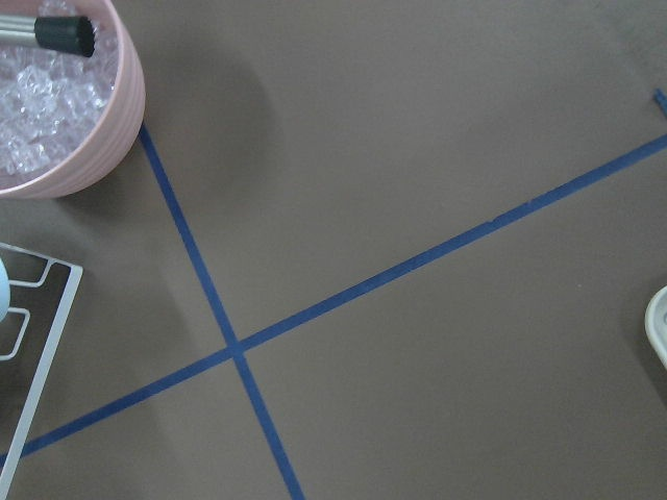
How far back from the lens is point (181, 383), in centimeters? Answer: It's roughly 40.2 centimeters from the lens.
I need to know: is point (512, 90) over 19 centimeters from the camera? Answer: yes
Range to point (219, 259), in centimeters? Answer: Depth: 41.6 centimeters.
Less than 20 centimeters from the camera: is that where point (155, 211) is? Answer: no
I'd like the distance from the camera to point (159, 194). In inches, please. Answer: 17.1 inches, roughly.
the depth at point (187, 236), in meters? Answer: I'd estimate 0.424 meters.
